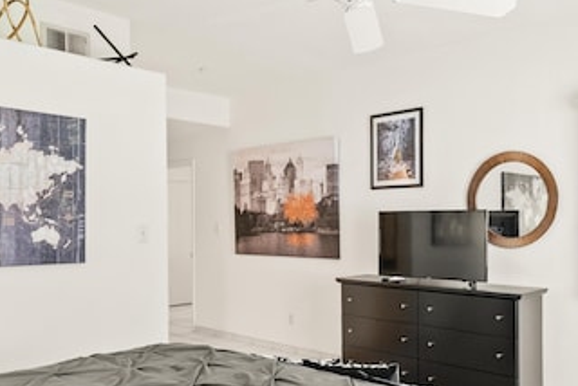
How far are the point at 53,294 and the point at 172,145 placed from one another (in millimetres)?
4006

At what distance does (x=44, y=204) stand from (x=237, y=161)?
3.03 m

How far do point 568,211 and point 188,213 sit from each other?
5746mm

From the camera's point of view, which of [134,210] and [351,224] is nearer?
[134,210]

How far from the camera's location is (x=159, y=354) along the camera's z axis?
250cm

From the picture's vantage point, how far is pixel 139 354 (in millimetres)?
2505

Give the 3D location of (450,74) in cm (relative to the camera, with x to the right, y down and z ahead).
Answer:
(124, -89, 464)

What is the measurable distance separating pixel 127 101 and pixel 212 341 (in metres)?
3.21

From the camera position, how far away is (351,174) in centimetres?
533

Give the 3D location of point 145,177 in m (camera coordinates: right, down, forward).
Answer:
(-0.95, -0.09, 4.15)

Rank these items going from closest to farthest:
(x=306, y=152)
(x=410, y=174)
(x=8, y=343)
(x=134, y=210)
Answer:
1. (x=8, y=343)
2. (x=134, y=210)
3. (x=410, y=174)
4. (x=306, y=152)

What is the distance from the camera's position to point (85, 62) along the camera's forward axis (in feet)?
12.8

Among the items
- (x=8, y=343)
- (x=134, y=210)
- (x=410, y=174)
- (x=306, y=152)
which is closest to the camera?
(x=8, y=343)

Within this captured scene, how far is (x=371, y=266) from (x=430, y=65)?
171 cm

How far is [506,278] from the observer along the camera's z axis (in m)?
4.24

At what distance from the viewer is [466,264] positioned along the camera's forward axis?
159 inches

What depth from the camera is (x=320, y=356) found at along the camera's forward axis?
547cm

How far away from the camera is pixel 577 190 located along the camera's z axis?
3911 millimetres

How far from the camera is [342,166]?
5.41 m

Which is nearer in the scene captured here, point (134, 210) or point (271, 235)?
point (134, 210)

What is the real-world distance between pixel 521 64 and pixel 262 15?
1.81m

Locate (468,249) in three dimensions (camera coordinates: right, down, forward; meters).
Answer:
(1.24, 0.39, 4.04)

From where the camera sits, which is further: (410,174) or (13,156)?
(410,174)
